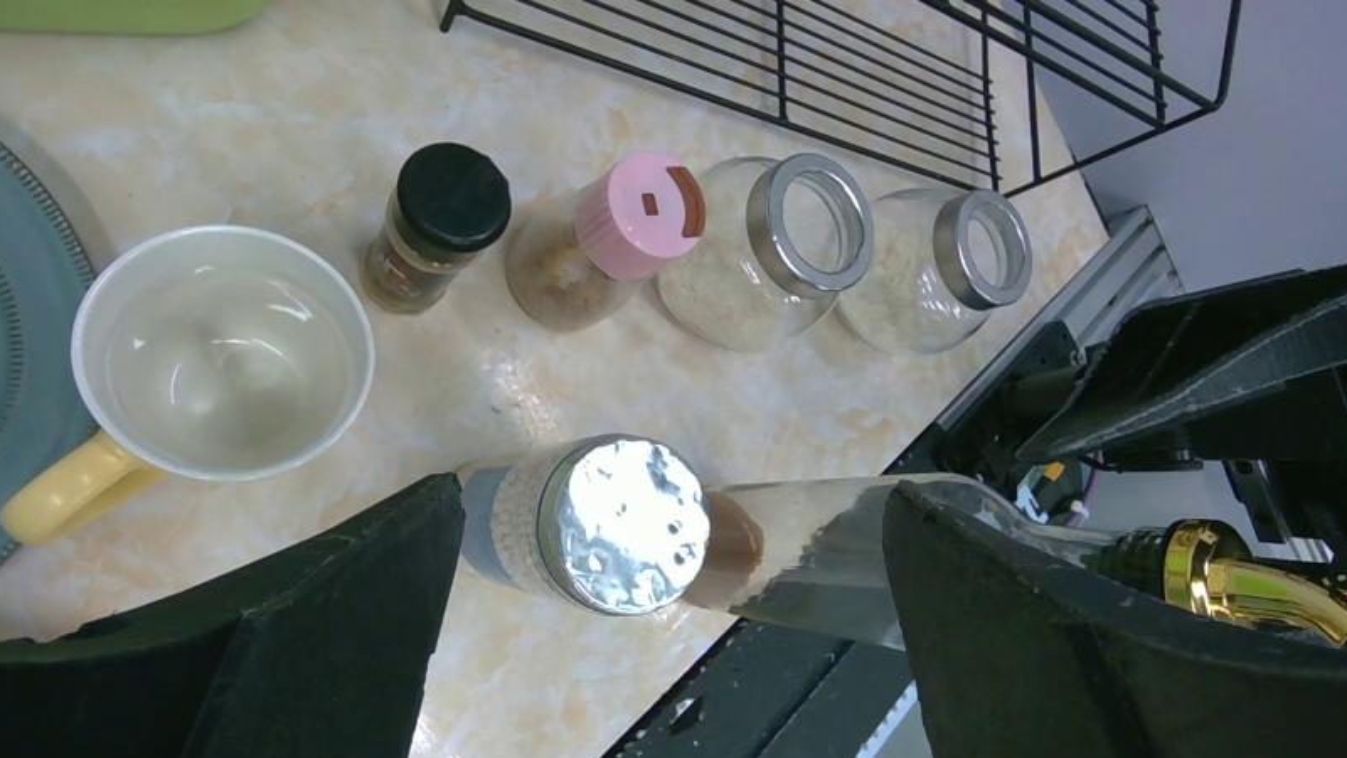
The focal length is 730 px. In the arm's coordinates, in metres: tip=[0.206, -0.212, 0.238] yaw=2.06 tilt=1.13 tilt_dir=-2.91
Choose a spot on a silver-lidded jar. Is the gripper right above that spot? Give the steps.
Silver-lidded jar: pixel (586, 517)
Spot straight below the gripper: (528, 514)
Offset right in the picture ≈ 0.015 m
Offset up in the picture ≈ -0.001 m
Picture right, in the arm's axes = (cos(yaw), sin(yaw)) = (cos(2.06), sin(2.06)) = (-0.470, 0.883)
Picture up, in the arm's axes = (-sin(yaw), cos(yaw)) = (-0.883, -0.470)
Move = offset right × picture right + offset up × picture up = 0.015 × (-0.470, 0.883) + (-0.001) × (-0.883, -0.470) = (-0.006, 0.014) m
Target = tip + move = (0.206, -0.212) + (-0.006, 0.014) = (0.200, -0.198) m
Length of the move = √((-0.006)² + 0.014²) = 0.015 m
Lined up (within 0.02 m)? 0.015 < 0.02, so yes
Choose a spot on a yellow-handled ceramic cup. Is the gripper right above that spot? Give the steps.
Yellow-handled ceramic cup: pixel (224, 346)
Spot straight below the gripper: (528, 514)
Offset right in the picture ≈ -0.095 m
Offset up in the picture ≈ 0.073 m
Picture right, in the arm's axes = (cos(yaw), sin(yaw)) = (cos(2.06), sin(2.06)) = (-0.470, 0.883)
Picture up, in the arm's axes = (-sin(yaw), cos(yaw)) = (-0.883, -0.470)
Move = offset right × picture right + offset up × picture up = -0.095 × (-0.470, 0.883) + 0.073 × (-0.883, -0.470) = (-0.020, -0.118) m
Target = tip + move = (0.206, -0.212) + (-0.020, -0.118) = (0.186, -0.330) m
Length of the move = √((-0.020)² + (-0.118)²) = 0.120 m
Lined up (within 0.02 m)? 0.120 ≥ 0.02, so no
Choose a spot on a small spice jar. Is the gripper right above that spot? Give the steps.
Small spice jar: pixel (447, 209)
Spot straight below the gripper: (528, 514)
Offset right in the picture ≈ -0.025 m
Offset up in the picture ≈ 0.108 m
Picture right, in the arm's axes = (cos(yaw), sin(yaw)) = (cos(2.06), sin(2.06)) = (-0.470, 0.883)
Picture up, in the arm's axes = (-sin(yaw), cos(yaw)) = (-0.883, -0.470)
Move = offset right × picture right + offset up × picture up = -0.025 × (-0.470, 0.883) + 0.108 × (-0.883, -0.470) = (-0.084, -0.073) m
Target = tip + move = (0.206, -0.212) + (-0.084, -0.073) = (0.122, -0.285) m
Length of the move = √((-0.084)² + (-0.073)²) = 0.111 m
Lined up (within 0.02 m)? 0.111 ≥ 0.02, so no
